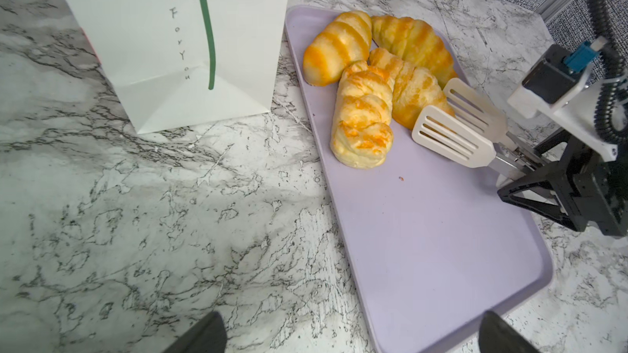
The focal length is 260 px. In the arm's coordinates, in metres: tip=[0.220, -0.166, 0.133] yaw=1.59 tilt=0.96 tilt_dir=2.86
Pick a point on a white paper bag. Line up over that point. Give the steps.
White paper bag: pixel (168, 19)
Going straight down, the gripper lands at: (281, 317)
Offset right in the picture ≈ -0.096 m
Offset up in the picture ≈ 0.146 m
Picture right, in the arm's axes = (cos(yaw), sin(yaw)) = (cos(1.59), sin(1.59)) = (-0.019, 1.000)
Picture up, in the arm's axes = (-sin(yaw), cos(yaw)) = (-1.000, -0.019)
Move = offset right * picture right + offset up * picture up = -0.096 * (-0.019, 1.000) + 0.146 * (-1.000, -0.019) = (-0.144, -0.099) m
New position = tip + move = (0.220, -0.166) + (-0.144, -0.099) = (0.076, -0.265) m
Length of the move = sqrt((-0.144)^2 + (-0.099)^2) = 0.175 m
Lined up before the move (within 0.02 m)? 0.175 >= 0.02, so no
